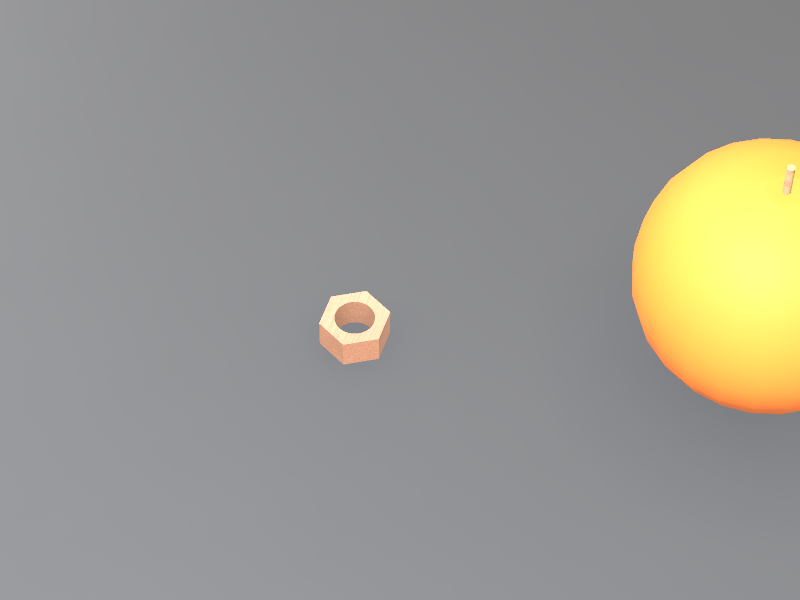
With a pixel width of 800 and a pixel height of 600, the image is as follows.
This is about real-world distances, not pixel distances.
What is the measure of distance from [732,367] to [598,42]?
0.179 m

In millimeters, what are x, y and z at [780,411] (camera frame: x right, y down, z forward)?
(112, 33, 744)

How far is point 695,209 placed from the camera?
2.388 ft

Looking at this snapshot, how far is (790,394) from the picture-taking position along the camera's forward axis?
730 mm

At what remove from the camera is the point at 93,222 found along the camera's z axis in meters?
0.815

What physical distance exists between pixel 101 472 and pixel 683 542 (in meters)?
0.173

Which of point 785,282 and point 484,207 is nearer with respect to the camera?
point 785,282

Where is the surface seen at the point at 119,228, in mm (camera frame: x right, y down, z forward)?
(-90, -23, 813)

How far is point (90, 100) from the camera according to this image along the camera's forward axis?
0.848m

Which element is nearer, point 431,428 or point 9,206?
point 431,428

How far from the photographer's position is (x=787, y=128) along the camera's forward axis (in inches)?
33.15

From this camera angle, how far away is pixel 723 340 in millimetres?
721

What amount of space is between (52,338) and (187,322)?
0.137ft

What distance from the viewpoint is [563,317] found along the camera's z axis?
791 mm

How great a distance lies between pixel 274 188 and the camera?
824 millimetres

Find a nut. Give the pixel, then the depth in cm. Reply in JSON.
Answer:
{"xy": [351, 313], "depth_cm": 78.6}

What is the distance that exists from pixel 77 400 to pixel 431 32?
19.1cm

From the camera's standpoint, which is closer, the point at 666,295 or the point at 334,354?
the point at 666,295
